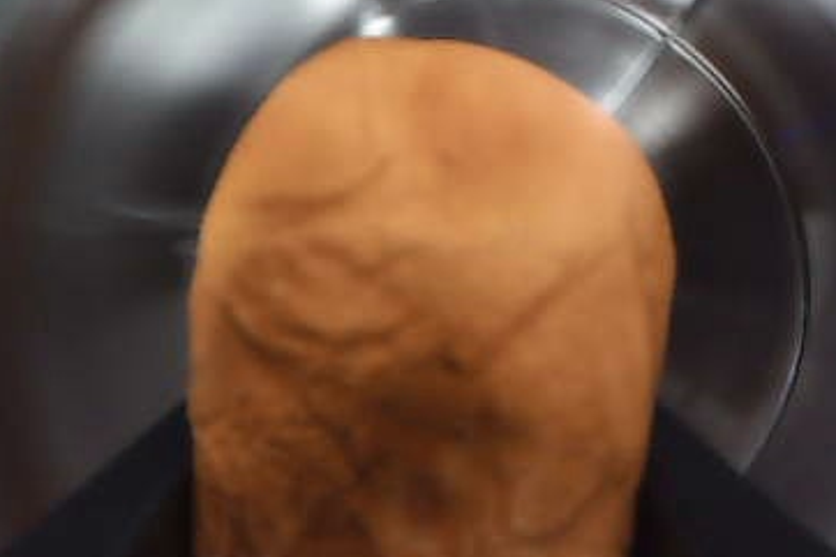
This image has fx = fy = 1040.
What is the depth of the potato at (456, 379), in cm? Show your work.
True size ≈ 4.3 cm
Edge pixels: (190, 379), (659, 379)
Size in the image = 659 − 190 = 469 px
Distance from the camera = focal length × true size ÷ size in the image = 1040 × 4.3 ÷ 469 = 9.5 cm
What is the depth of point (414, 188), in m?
0.092
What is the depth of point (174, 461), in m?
0.100
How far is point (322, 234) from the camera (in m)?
0.093
